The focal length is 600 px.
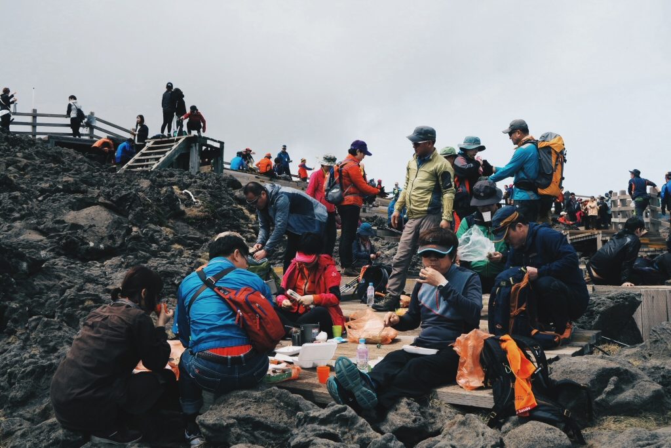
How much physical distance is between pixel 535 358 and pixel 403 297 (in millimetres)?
3380

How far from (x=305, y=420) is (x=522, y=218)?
2678 millimetres

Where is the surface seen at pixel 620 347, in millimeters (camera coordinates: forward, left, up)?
(6660, -3182, -1381)

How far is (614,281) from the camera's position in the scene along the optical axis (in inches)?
333

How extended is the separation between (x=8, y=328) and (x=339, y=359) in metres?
4.70

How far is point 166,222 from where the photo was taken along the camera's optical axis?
14180mm

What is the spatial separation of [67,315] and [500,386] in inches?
219

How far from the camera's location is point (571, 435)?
12.7 ft

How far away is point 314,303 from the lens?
639cm

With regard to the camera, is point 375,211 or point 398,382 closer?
point 398,382

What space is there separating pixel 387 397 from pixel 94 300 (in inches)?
201

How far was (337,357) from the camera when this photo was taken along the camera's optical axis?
567 cm

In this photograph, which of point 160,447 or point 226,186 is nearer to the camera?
point 160,447

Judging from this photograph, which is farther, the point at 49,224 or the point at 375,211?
the point at 375,211

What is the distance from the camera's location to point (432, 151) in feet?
23.7

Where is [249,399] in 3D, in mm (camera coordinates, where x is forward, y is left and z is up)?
(4344, 622, -1277)

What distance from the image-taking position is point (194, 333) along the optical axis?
4.52m

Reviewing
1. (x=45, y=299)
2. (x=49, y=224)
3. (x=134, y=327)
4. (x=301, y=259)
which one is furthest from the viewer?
(x=49, y=224)

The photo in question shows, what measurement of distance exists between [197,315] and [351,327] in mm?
2462

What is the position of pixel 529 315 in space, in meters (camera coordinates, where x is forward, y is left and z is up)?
(5.27, -1.72, -0.81)

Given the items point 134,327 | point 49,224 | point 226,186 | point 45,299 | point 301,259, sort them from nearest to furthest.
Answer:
point 134,327 < point 301,259 < point 45,299 < point 49,224 < point 226,186

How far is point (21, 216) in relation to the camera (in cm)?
1203

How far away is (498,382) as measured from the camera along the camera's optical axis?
414cm
